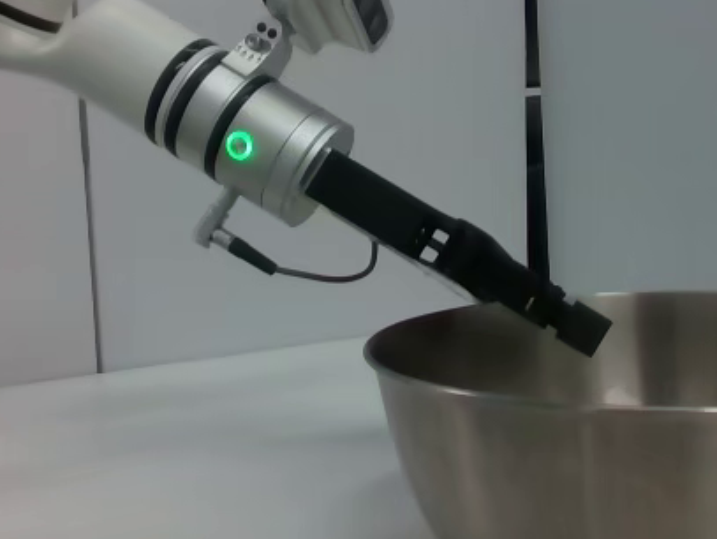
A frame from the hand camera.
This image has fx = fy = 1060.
distance from camera to the spot at column 314, row 337? (in inches)
Answer:
36.4
dist the bowl at column 677, row 474 to the spot at column 64, row 414? (in inches)
Answer:
19.8
